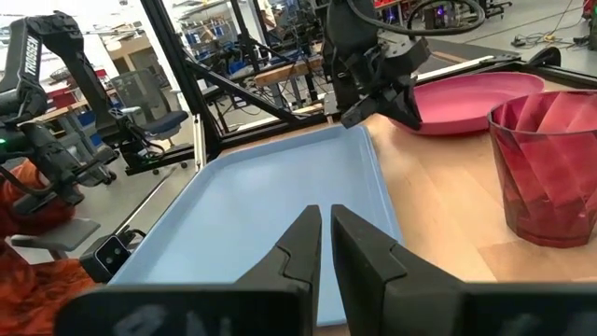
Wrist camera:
Query: Say how far the surface at (x=123, y=236) is from the surface at (x=558, y=254). [m]
Result: 0.511
Query: How much more remote from the camera is the surface at (x=123, y=236) than the surface at (x=558, y=254)? [m]
Result: 0.188
Query: Could you check which is nearer to the camera, the surface at (x=194, y=64) or the surface at (x=478, y=230)?
Result: surface at (x=478, y=230)
Query: Need depth of the surface at (x=174, y=217) from the camera. [m]
Result: 0.504
Query: Estimate, in the real 3D scene, the distance from the surface at (x=194, y=64) to the surface at (x=265, y=159). [m]
Result: 0.297
Query: Distance from the surface at (x=478, y=230) to the surface at (x=174, y=217)? [m]
Result: 0.437
